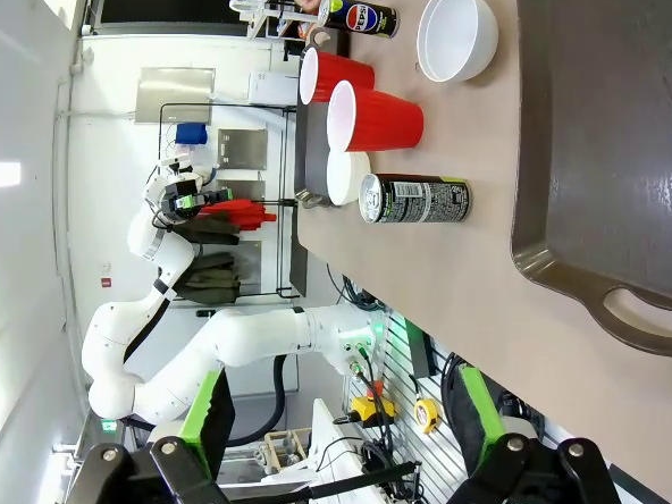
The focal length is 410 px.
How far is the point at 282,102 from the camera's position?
3918mm

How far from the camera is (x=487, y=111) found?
1.326ft

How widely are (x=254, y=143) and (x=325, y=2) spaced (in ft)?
12.262

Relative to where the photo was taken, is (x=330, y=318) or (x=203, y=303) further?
(x=203, y=303)

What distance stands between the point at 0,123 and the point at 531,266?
3.291 meters

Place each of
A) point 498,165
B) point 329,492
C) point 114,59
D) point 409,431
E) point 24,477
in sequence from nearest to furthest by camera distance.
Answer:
point 498,165, point 329,492, point 409,431, point 24,477, point 114,59

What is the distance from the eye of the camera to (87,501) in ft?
0.232

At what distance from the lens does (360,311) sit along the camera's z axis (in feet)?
3.320

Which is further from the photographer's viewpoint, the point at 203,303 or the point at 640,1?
the point at 203,303

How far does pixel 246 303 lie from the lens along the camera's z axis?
4.545 m

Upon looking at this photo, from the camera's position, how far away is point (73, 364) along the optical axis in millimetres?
3808

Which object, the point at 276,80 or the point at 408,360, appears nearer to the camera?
the point at 408,360

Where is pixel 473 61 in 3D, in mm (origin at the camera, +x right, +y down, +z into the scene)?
(139, -192, 370)

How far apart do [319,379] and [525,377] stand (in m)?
3.680

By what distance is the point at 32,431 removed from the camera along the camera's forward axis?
2.580 m

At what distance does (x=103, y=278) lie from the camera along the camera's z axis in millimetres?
3892

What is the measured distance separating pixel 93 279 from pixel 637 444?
15.050 feet

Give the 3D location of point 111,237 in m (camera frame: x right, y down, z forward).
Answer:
(-2.310, -0.155, 3.821)

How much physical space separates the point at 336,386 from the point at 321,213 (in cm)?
278.5

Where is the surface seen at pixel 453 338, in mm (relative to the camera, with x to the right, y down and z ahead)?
(141, 104, 474)

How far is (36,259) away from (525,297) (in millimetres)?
3858

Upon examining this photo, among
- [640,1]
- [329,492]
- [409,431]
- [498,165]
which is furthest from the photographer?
[409,431]

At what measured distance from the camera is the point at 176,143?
373.3 centimetres
